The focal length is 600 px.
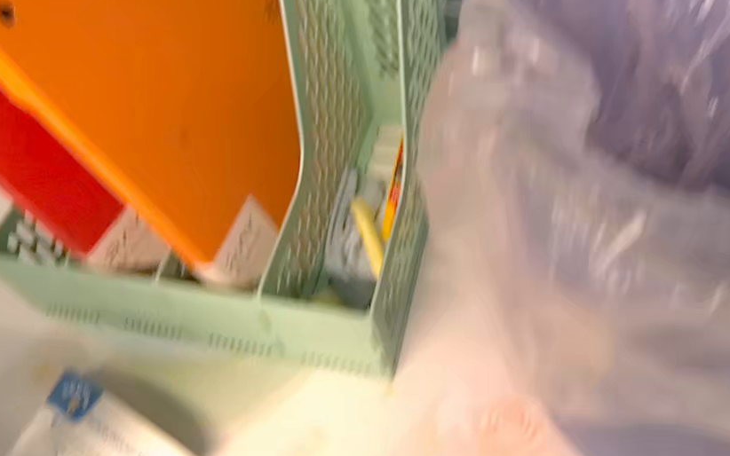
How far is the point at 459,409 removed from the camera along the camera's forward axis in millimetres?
440

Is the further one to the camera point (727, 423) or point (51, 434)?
point (51, 434)

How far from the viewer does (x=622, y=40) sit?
1.016ft

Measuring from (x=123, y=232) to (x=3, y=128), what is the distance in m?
0.115

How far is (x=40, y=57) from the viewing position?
11.49 inches

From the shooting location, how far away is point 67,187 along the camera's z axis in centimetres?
40.4

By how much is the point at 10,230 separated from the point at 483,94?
17.18 inches

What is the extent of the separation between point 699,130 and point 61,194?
40.3 centimetres

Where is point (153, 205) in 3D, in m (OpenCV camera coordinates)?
(-0.126, -0.013, 0.355)

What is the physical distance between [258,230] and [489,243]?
26.2 centimetres

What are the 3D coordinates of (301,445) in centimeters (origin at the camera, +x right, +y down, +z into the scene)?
(-4.6, 14.8, 44.3)

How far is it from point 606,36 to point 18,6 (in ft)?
0.955

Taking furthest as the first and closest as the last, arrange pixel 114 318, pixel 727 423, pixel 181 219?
pixel 114 318 > pixel 181 219 > pixel 727 423

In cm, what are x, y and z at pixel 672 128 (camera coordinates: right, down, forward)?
(18.0, -5.5, 34.9)

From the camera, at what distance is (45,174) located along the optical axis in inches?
15.31

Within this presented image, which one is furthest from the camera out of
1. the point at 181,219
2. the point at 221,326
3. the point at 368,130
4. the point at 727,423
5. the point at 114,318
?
the point at 368,130

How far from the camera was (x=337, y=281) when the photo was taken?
0.479 metres

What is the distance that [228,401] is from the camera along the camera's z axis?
0.470 meters

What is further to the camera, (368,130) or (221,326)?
(368,130)

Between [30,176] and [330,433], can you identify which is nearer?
[30,176]

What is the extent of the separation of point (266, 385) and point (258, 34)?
0.249 metres

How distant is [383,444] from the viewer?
1.429 ft

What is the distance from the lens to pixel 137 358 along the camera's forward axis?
503mm
